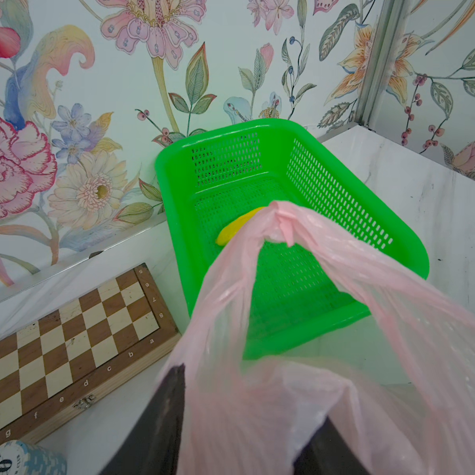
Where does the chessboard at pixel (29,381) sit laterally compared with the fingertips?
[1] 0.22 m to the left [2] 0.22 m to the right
[1]

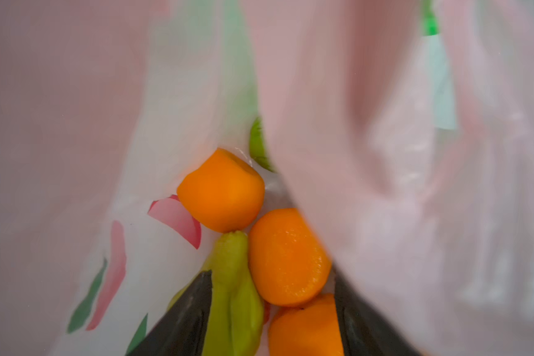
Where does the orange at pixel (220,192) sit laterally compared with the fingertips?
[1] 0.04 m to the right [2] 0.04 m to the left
[2]

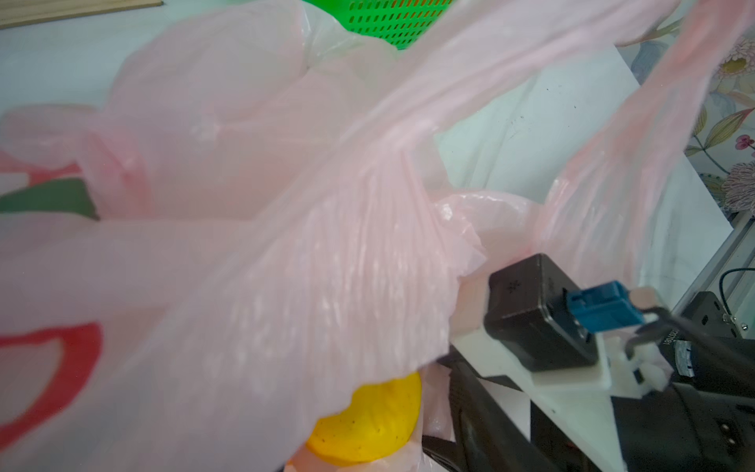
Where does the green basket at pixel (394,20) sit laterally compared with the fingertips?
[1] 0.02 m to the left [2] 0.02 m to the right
[2]

